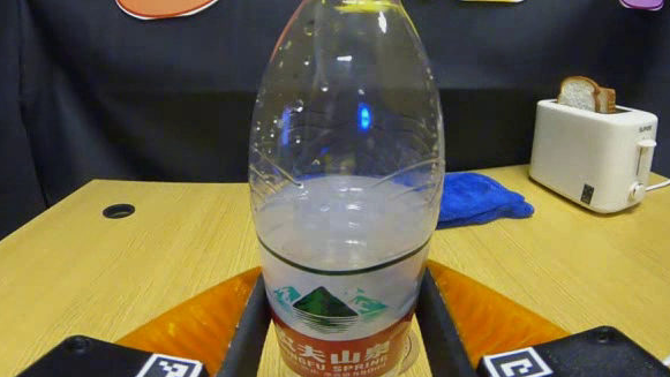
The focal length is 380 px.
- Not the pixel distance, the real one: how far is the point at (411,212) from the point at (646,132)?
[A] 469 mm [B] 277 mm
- A
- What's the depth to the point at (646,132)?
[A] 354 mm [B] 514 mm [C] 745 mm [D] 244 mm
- A
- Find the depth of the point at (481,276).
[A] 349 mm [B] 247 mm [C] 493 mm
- A
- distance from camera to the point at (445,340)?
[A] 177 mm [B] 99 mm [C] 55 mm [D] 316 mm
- B
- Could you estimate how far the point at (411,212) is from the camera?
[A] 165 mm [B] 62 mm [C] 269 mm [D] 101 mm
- D
